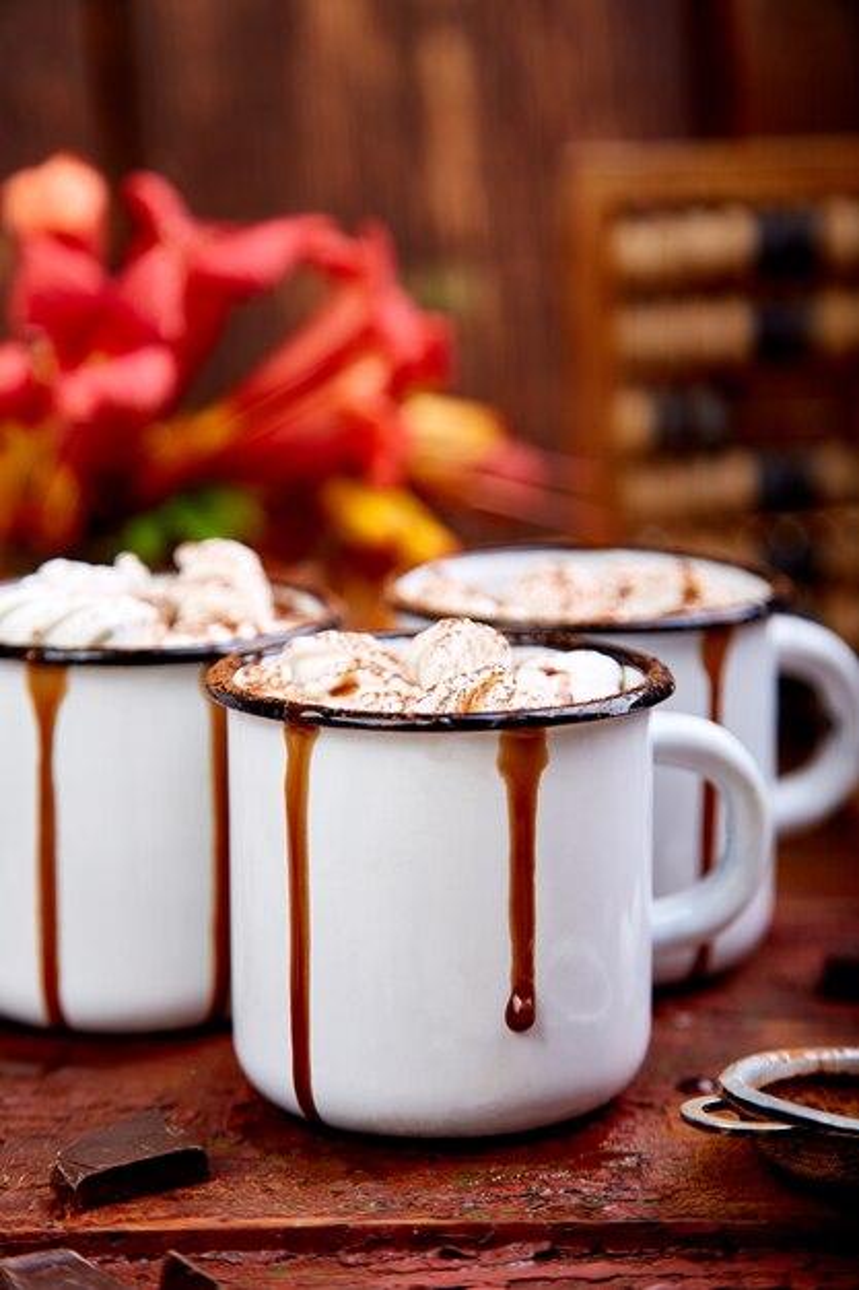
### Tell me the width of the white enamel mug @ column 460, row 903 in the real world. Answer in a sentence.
In reality, the white enamel mug @ column 460, row 903 is 4.1 inches wide.

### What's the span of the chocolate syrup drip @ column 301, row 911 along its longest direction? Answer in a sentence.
The length of the chocolate syrup drip @ column 301, row 911 is about 2.9 inches.

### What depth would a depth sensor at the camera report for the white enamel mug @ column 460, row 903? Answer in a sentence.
The depth of the white enamel mug @ column 460, row 903 is 21.9 inches.

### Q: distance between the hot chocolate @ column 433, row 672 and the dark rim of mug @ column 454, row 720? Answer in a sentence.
The estimated distance from the dark rim of mug @ column 454, row 720 to the hot chocolate @ column 433, row 672 is 1.0 inches.

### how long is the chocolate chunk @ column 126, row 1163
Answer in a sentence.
The length of the chocolate chunk @ column 126, row 1163 is about 1.1 inches.

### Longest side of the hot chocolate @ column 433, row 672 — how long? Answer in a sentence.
The physical length of the hot chocolate @ column 433, row 672 comes to roughly 3.0 inches.

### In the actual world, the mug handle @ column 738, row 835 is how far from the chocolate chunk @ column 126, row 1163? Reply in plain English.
Straight-line distance, the mug handle @ column 738, row 835 to the chocolate chunk @ column 126, row 1163: 5.5 inches.

